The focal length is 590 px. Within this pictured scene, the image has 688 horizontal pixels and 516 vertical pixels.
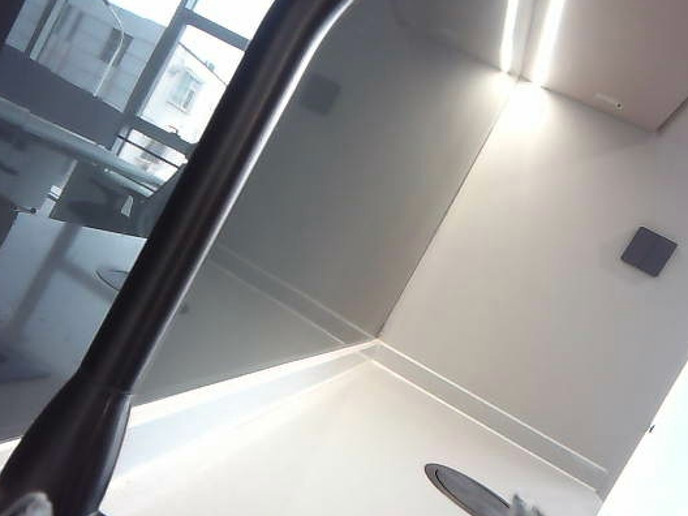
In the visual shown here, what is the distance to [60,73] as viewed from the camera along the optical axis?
27.0cm

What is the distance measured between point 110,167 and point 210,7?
0.11 metres

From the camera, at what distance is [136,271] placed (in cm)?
22.7

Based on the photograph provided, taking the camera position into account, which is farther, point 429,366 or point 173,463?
point 429,366

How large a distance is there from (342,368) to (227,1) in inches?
31.20

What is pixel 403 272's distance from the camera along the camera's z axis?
1211 mm

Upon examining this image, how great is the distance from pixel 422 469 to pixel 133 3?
2.309 feet

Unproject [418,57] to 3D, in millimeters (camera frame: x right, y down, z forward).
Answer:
(90, -240, 724)

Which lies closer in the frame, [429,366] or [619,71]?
[619,71]

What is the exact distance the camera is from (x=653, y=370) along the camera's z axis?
115.5 cm

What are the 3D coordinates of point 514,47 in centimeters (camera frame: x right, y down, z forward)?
(31.6, -39.1, 112.7)

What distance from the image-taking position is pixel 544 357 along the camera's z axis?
121.2cm

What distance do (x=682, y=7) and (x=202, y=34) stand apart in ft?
2.56

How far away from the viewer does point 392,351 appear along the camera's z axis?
1293 mm

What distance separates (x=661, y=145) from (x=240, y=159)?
1.17 meters

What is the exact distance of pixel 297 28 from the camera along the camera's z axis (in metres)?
0.23

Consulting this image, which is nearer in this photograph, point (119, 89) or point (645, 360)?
point (119, 89)

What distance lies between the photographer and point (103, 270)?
359 mm

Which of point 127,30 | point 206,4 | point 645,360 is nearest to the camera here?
point 127,30

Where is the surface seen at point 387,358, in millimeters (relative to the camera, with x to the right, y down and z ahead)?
(96, 223, 1295)

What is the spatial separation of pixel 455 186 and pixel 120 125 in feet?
3.32

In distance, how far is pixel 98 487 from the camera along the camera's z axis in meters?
0.23

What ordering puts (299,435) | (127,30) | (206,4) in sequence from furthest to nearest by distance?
(299,435) → (206,4) → (127,30)
